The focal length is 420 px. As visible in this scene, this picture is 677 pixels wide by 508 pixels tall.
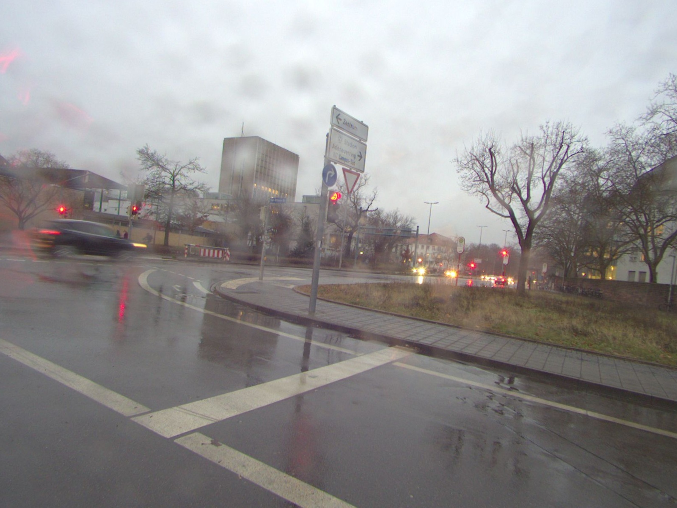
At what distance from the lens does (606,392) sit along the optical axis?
6912mm

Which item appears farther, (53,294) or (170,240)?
(170,240)

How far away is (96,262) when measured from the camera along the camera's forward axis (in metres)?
18.3

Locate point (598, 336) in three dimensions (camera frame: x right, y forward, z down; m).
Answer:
(6.72, 10.91, 2.06)

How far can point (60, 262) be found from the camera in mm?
15659

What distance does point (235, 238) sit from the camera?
7885 cm

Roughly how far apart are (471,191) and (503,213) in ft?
7.79

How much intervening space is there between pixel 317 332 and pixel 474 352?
3.25 m

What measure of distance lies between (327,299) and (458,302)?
4719 mm

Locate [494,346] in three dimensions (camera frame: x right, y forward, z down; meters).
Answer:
(3.40, 9.14, 1.95)

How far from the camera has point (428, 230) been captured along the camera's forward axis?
240ft

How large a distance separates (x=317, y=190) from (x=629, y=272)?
7041 cm

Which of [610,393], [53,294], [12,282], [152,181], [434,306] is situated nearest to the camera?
[610,393]

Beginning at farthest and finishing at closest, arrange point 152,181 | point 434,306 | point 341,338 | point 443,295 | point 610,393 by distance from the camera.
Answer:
point 152,181 > point 443,295 > point 434,306 > point 341,338 > point 610,393

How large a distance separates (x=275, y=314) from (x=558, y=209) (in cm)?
5284

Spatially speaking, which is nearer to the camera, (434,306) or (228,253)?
(434,306)

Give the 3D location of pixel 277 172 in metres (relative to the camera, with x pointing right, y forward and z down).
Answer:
(-1.61, 11.12, -2.07)

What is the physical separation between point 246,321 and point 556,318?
10.3m

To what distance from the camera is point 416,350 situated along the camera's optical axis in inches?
333

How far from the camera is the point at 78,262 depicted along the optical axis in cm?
1630

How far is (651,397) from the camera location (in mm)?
6679

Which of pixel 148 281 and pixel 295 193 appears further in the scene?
pixel 148 281

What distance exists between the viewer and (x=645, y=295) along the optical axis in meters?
39.8
